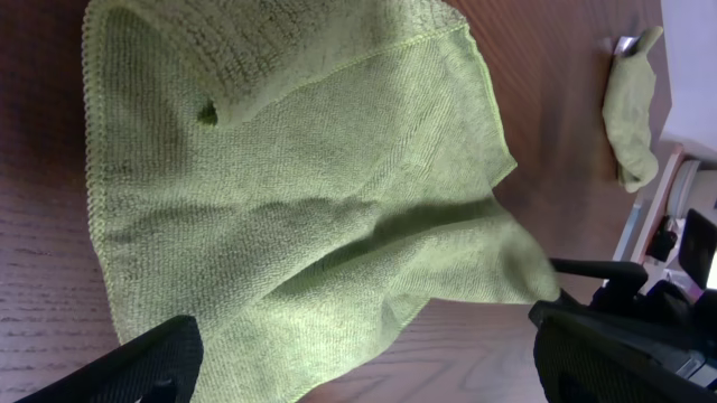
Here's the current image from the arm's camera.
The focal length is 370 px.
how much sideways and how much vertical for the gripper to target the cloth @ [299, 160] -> left: 2.9cm; up: 1.4cm
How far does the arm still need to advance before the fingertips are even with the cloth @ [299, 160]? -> 9.2cm
